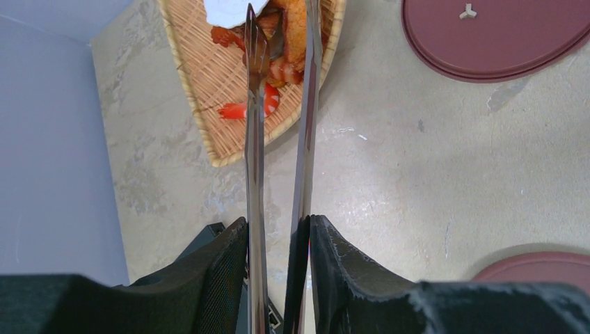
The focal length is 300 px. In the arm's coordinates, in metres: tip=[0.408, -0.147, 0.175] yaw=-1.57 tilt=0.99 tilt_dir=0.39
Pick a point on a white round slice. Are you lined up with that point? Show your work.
White round slice: pixel (226, 17)
Going straight down, the gripper lands at: (374, 201)
Error right in the picture ~ -0.119 m
Error up in the picture ~ 0.173 m
Picture right, in the arm's axes = (cos(yaw), sin(yaw)) = (cos(-1.57), sin(-1.57)) = (0.001, -1.000)
Picture up, in the arm's axes = (-sin(yaw), cos(yaw)) = (1.000, 0.001)
Move = error right * picture right + error up * picture up = -0.119 * (0.001, -1.000) + 0.173 * (1.000, 0.001) = (0.173, 0.119) m
Goal = tip + move = (0.408, -0.147) + (0.173, 0.119) = (0.581, -0.028) m
Distance to move = sqrt(0.173**2 + 0.119**2) = 0.210 m
Lined up (within 0.02 m)? 0.210 >= 0.02, so no
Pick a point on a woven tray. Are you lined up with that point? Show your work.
Woven tray: pixel (211, 71)
Going straight down, the gripper lands at: (374, 201)
Error right in the picture ~ -0.189 m
Error up in the picture ~ 0.150 m
Picture right, in the arm's axes = (cos(yaw), sin(yaw)) = (cos(-1.57), sin(-1.57)) = (0.001, -1.000)
Picture up, in the arm's axes = (-sin(yaw), cos(yaw)) = (1.000, 0.001)
Move = error right * picture right + error up * picture up = -0.189 * (0.001, -1.000) + 0.150 * (1.000, 0.001) = (0.150, 0.189) m
Goal = tip + move = (0.408, -0.147) + (0.150, 0.189) = (0.558, 0.042) m
Distance to move = sqrt(0.150**2 + 0.189**2) = 0.241 m
Lined up (within 0.02 m)? 0.241 >= 0.02, so no
